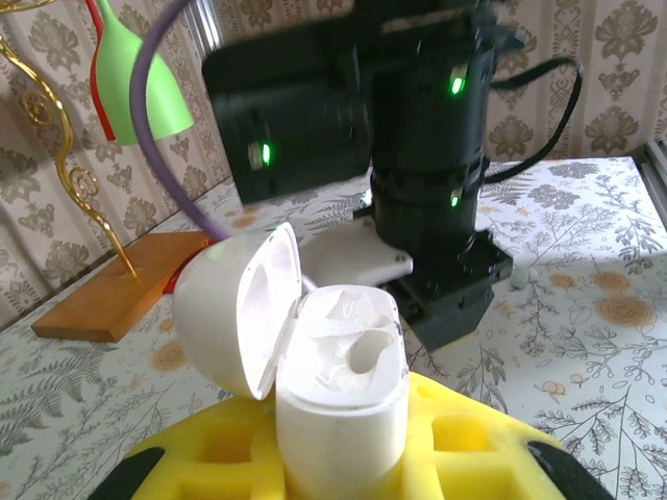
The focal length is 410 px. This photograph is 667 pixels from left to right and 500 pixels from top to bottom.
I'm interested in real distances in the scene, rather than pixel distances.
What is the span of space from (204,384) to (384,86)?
0.29 metres

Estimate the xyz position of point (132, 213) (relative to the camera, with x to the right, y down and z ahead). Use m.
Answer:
(-0.340, -0.063, 0.672)

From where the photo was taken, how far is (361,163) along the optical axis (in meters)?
0.17

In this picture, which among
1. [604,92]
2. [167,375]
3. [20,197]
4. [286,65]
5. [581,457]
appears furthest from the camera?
[604,92]

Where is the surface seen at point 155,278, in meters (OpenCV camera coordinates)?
(-0.223, 0.034, 0.498)

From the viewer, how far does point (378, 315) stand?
79mm

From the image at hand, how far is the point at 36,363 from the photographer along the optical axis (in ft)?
1.39

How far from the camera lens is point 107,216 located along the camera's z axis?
632 mm

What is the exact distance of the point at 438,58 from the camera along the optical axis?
0.16 m

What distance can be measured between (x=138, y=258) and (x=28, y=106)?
241mm

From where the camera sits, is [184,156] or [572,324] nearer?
[572,324]

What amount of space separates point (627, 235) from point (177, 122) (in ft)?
1.59

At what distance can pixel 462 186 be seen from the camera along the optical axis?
200 mm

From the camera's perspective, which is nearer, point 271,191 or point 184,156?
point 271,191

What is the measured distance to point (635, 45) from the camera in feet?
1.79

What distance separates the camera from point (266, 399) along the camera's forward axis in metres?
0.07

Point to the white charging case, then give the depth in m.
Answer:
(339, 401), 0.054 m

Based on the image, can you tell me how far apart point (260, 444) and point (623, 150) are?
28.98 inches
